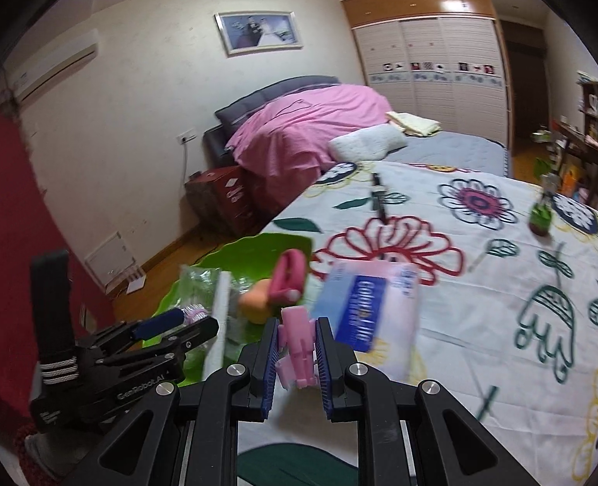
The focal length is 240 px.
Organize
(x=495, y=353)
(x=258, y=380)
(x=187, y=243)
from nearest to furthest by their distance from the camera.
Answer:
1. (x=258, y=380)
2. (x=495, y=353)
3. (x=187, y=243)

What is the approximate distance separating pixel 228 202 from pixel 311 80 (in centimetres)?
185.0

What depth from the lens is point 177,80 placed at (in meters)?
1.579

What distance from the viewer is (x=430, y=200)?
357 millimetres

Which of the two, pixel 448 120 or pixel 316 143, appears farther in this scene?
pixel 448 120

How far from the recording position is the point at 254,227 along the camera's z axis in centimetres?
195.1

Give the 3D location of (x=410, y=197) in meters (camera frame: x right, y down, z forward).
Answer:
(0.194, -0.082, 0.379)

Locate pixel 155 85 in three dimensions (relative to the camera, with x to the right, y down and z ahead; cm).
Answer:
(-123.8, -140.7, 145.9)

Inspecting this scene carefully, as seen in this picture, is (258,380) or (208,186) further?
(208,186)

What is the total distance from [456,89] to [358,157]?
2610mm

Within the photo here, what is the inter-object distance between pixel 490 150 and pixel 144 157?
9.480 ft

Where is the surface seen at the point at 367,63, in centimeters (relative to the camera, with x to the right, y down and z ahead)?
(110.4, -296.3, 296.6)

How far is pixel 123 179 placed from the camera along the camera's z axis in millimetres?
1558

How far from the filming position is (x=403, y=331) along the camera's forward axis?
15.7cm

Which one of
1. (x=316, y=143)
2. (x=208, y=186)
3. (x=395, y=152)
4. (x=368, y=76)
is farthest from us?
(x=368, y=76)

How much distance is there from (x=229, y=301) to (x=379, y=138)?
1.655 metres

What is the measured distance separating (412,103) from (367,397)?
4022 mm

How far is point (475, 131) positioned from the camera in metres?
2.430

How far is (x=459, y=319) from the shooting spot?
7.48 inches

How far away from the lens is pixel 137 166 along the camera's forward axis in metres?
1.614

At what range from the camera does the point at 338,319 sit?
180 millimetres

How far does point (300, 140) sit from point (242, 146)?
64.8 centimetres

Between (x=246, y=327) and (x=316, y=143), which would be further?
(x=316, y=143)
